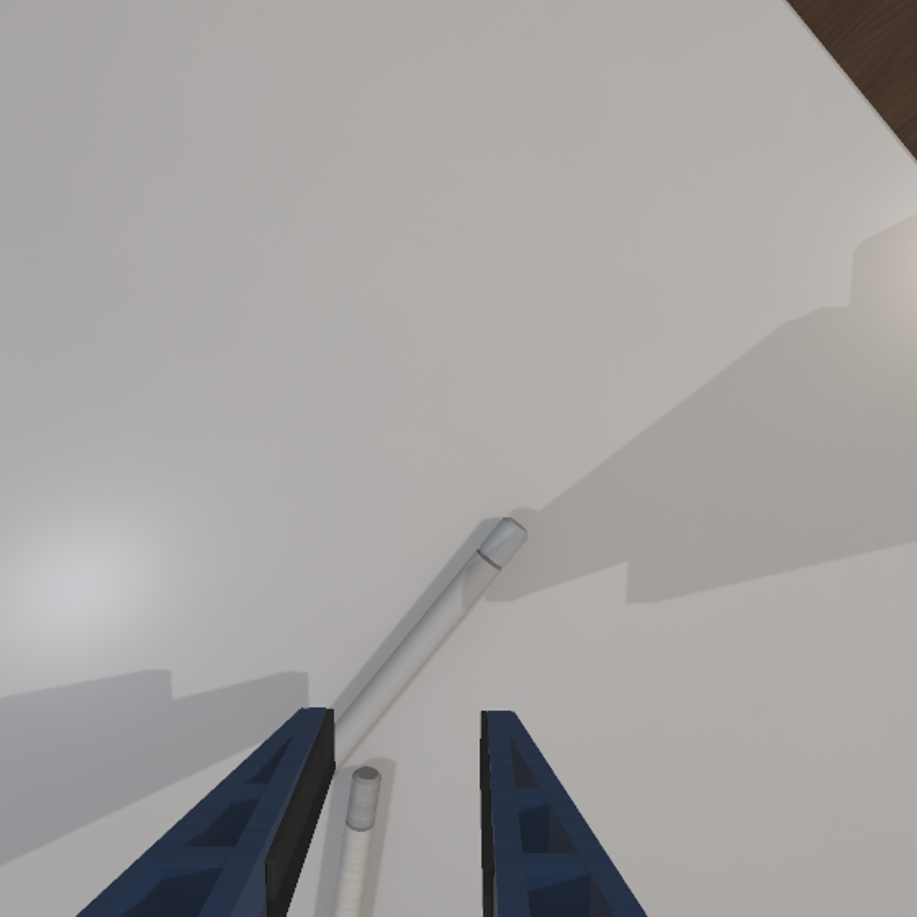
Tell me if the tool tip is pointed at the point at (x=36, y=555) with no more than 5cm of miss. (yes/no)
no
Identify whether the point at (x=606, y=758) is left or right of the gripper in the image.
right
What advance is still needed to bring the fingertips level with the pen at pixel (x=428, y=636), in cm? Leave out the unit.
3.8
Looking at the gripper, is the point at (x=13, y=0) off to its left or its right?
left
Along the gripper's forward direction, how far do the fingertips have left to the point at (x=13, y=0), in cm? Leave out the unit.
4.6
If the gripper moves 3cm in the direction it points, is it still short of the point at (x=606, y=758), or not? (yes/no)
yes
